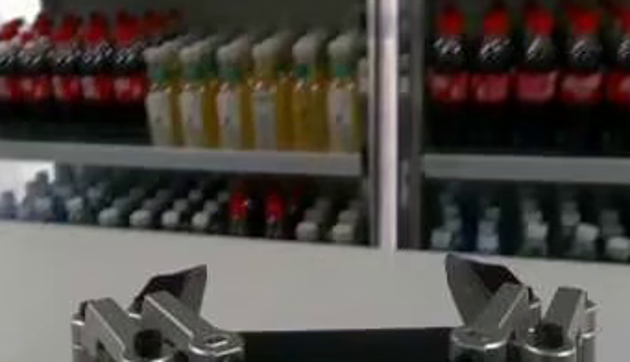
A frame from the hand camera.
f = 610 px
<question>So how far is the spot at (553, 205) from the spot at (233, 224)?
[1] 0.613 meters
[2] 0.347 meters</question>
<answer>1</answer>
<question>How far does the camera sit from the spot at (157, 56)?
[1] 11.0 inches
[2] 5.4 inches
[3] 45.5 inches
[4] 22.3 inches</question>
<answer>3</answer>
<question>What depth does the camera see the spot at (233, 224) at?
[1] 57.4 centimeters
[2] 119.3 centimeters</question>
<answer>2</answer>
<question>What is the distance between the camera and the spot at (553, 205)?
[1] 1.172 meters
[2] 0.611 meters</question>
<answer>1</answer>
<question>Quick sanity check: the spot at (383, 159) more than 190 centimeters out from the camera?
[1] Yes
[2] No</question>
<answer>2</answer>
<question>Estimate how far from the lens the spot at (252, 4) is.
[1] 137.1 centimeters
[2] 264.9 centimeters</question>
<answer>1</answer>
